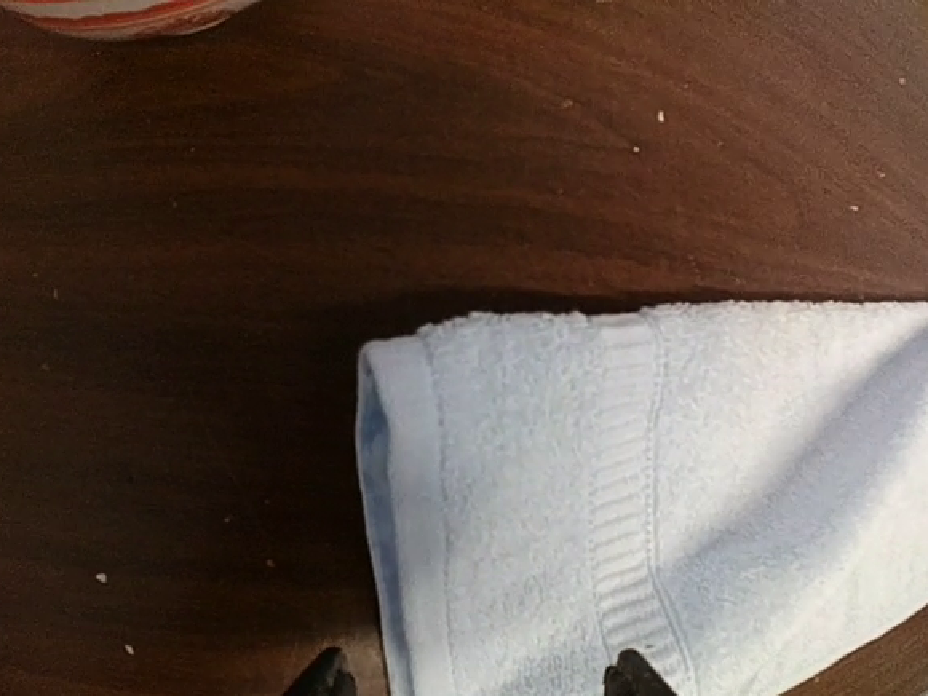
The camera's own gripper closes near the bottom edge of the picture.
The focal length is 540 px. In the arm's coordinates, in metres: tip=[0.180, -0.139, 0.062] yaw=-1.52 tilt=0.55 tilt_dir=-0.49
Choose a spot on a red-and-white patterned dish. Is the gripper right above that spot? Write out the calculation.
Red-and-white patterned dish: pixel (98, 19)
Where the gripper would land: (425, 600)
Error right in the picture: about -0.088 m
Error up in the picture: about 0.136 m
Picture right, in the arm's axes = (cos(yaw), sin(yaw)) = (cos(-1.52), sin(-1.52)) = (0.051, -0.999)
Picture up, in the arm's axes = (-sin(yaw), cos(yaw)) = (0.999, 0.051)
Move = error right * picture right + error up * picture up = -0.088 * (0.051, -0.999) + 0.136 * (0.999, 0.051) = (0.131, 0.095) m
New position = tip + move = (0.180, -0.139) + (0.131, 0.095) = (0.311, -0.044) m
Distance to move = sqrt(0.131^2 + 0.095^2) = 0.162 m
Lined up (within 0.02 m)? 0.162 >= 0.02, so no
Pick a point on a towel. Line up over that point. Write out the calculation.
Towel: pixel (722, 490)
Where the gripper would land: (425, 600)
Error right in the picture: about 0.101 m
Error up in the picture: about 0.025 m
Picture right, in the arm's axes = (cos(yaw), sin(yaw)) = (cos(-1.52), sin(-1.52)) = (0.051, -0.999)
Picture up, in the arm's axes = (-sin(yaw), cos(yaw)) = (0.999, 0.051)
Move = error right * picture right + error up * picture up = 0.101 * (0.051, -0.999) + 0.025 * (0.999, 0.051) = (0.030, -0.100) m
New position = tip + move = (0.180, -0.139) + (0.030, -0.100) = (0.210, -0.239) m
Distance to move = sqrt(0.030^2 + (-0.100)^2) = 0.104 m
Lined up to begin with (within 0.02 m)? 0.104 >= 0.02, so no
